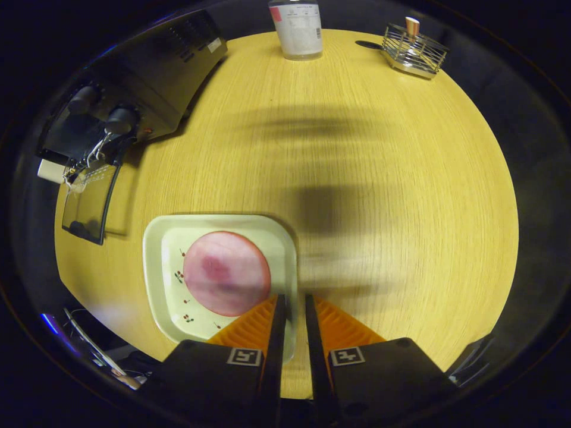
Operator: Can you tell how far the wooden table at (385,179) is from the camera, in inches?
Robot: about 5.8 inches
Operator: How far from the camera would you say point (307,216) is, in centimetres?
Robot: about 15.7 centimetres
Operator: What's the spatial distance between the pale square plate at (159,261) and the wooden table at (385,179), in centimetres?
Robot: about 24.0 centimetres
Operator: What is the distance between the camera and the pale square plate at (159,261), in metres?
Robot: about 0.172 metres
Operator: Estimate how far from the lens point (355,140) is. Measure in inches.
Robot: about 6.1 inches
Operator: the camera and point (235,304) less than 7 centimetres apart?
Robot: no
